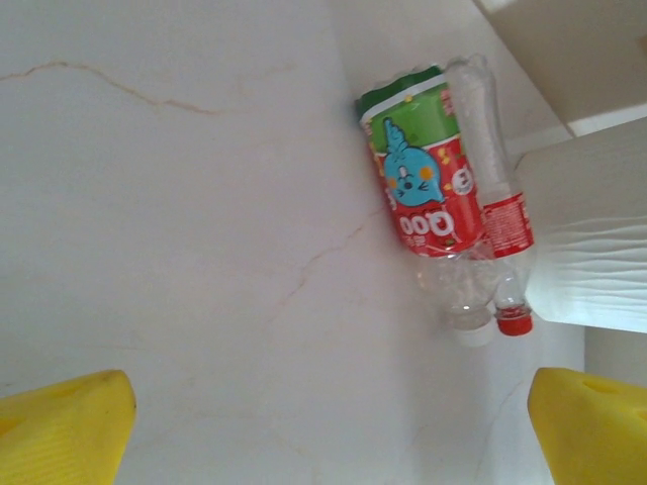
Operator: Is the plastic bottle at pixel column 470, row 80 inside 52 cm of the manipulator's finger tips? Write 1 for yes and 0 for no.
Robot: 1
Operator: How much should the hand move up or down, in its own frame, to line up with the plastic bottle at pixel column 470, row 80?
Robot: 5.2 cm up
